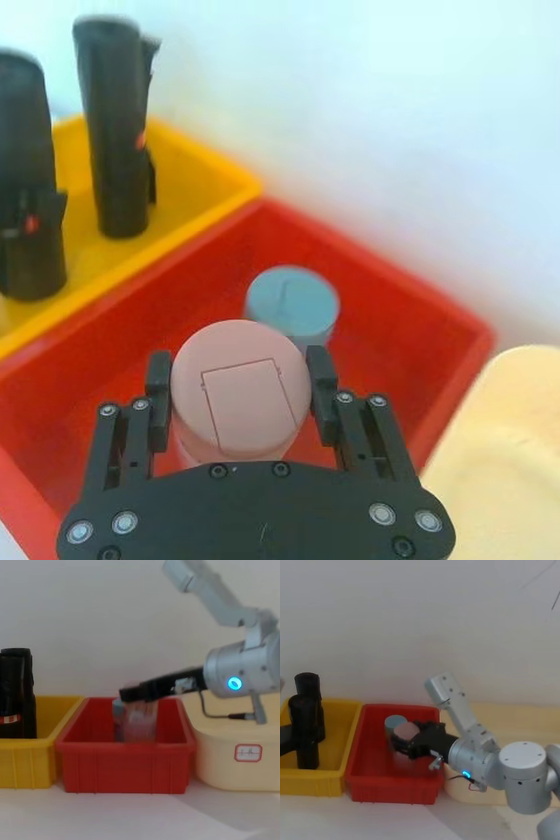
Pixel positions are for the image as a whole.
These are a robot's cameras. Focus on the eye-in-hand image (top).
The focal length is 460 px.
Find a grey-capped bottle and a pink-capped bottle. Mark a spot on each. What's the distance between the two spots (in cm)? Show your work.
Grey-capped bottle: pixel (292, 306), depth ~ 24.2 cm
Pink-capped bottle: pixel (233, 403), depth ~ 15.6 cm
Gap across the image ~ 4.3 cm
Depth gap = 24.2 - 15.6 = 8.6 cm
Straight-line distance = sqrt(gap across the image**2 + depth gap**2) = sqrt(4.3**2 + 8.6**2) = 9.6 cm
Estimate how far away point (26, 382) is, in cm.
23.2
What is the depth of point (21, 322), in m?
0.32
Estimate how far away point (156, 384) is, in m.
0.15
